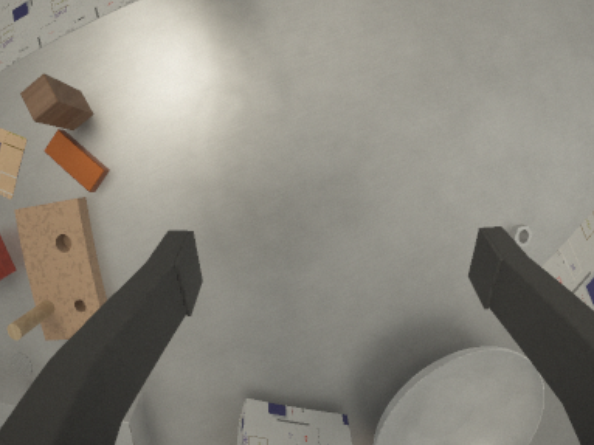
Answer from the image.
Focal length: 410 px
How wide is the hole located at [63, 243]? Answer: Around 15 millimetres
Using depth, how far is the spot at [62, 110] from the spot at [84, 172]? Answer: Around 56 millimetres
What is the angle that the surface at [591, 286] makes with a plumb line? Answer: Around 90 deg
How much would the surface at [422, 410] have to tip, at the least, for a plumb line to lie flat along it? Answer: Around 90 deg
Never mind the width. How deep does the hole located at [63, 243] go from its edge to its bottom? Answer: Around 16 millimetres
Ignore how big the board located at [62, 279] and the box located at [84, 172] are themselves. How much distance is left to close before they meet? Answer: Around 9 millimetres
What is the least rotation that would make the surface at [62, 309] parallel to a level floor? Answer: Around 1 deg
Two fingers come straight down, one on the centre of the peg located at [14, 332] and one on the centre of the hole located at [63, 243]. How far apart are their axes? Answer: Around 57 millimetres
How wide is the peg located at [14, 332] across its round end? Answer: Around 12 millimetres
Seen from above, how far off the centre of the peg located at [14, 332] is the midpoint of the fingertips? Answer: Around 217 millimetres
